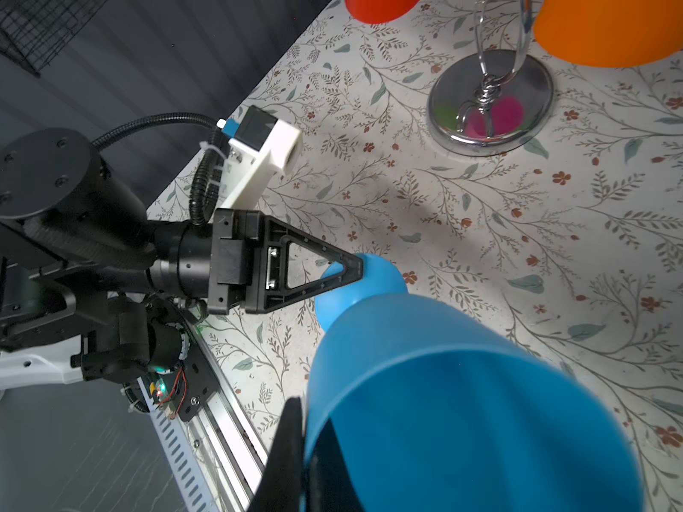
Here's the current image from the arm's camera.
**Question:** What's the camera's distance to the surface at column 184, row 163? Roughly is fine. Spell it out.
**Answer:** fifty-eight centimetres

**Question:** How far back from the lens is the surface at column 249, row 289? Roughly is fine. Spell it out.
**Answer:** nineteen centimetres

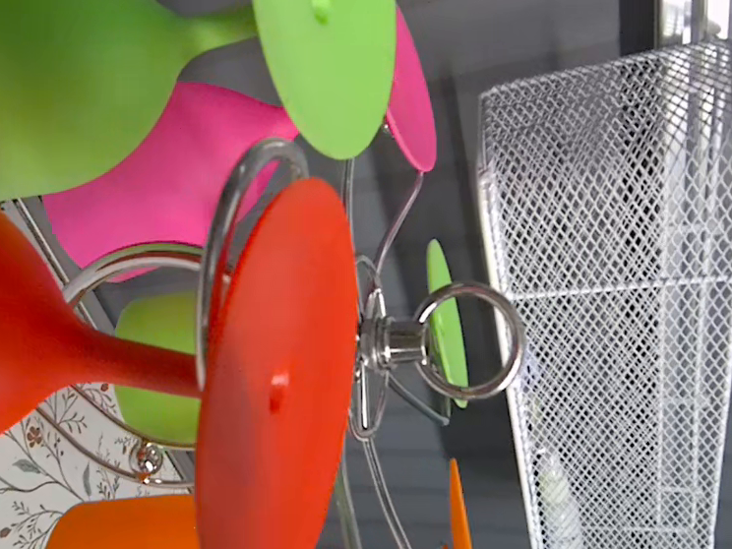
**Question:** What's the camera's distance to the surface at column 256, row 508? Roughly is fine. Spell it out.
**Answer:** eleven centimetres

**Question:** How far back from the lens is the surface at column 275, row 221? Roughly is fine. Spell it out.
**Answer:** eleven centimetres

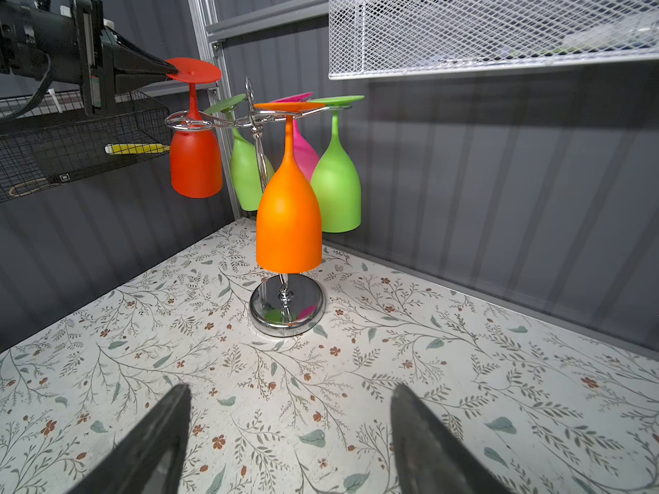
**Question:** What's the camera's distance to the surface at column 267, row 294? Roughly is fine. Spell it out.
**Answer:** fifty-three centimetres

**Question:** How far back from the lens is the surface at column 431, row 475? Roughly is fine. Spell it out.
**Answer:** seven centimetres

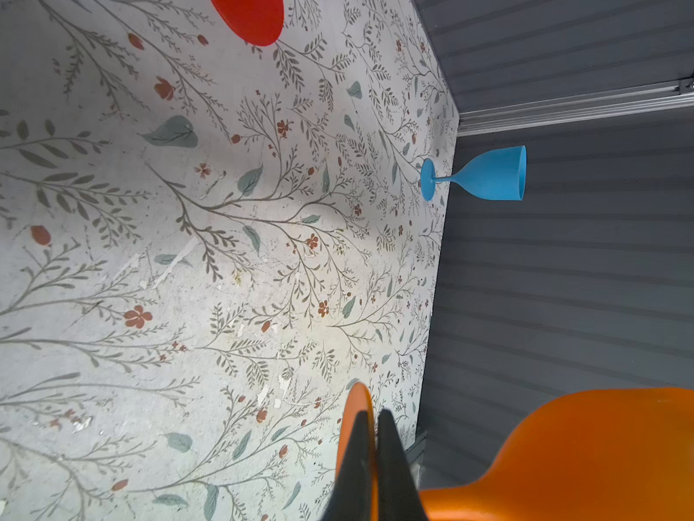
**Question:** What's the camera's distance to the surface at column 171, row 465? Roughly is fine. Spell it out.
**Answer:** twenty-two centimetres

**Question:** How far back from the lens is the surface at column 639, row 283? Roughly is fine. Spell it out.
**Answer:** fifty centimetres

